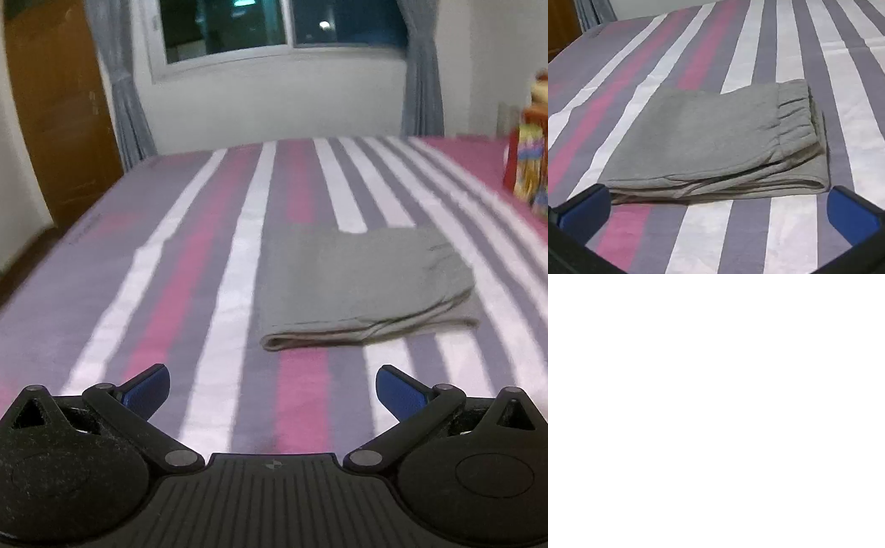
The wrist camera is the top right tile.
> I want the depth gap: how far behind the spot at pixel column 826, row 271 is the grey pants @ column 718, row 146 in cm? A rough figure will do.
Roughly 41 cm
> What's the front-to-back distance from the spot at pixel column 730, row 171 to the spot at pixel column 626, row 21, relative to the camera in cm? A rough figure will do.
Roughly 104 cm
> How far is the spot at pixel column 644, row 25 from where the picture was taken in cm? A rough figure will do.
Roughly 133 cm
> how much deeper in the frame is the spot at pixel column 598, row 10 than the spot at pixel column 700, row 11
Give it in cm. A rough figure will do.
Roughly 86 cm
> Give me the depth of the spot at pixel column 757, row 31. Give it in cm. A rough figure will do.
Roughly 92 cm
